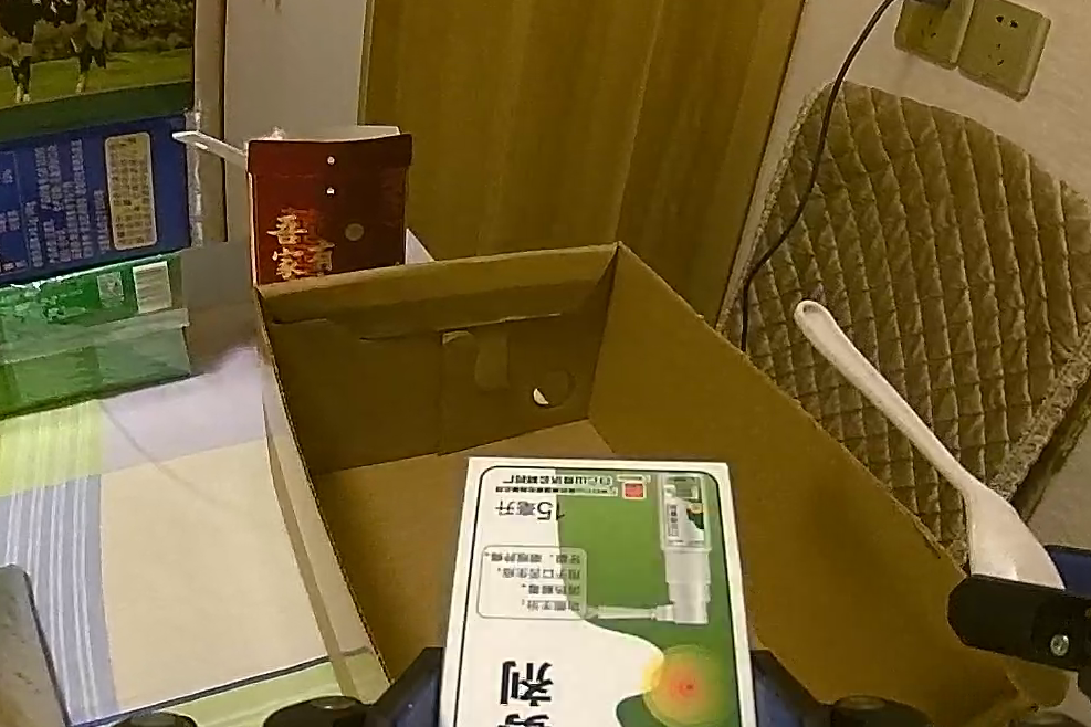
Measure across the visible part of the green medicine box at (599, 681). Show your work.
Real size ≈ 5.3 cm
Edge pixels: (442, 681), (752, 682)
Size in the image = √((752 − 442)² + (682 − 681)²) = 310 px
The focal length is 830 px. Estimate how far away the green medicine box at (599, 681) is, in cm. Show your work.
Depth = focal length × real size / size in the image = 830 × 5.3 / 310 = 14.2 cm
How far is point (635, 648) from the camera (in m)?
0.140
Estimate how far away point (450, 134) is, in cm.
72.5
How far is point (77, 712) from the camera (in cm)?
32.0
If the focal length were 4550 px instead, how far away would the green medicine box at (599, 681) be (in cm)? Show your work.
Depth = focal length × real size / size in the image = 4550 × 5.3 / 310 = 77.8 cm
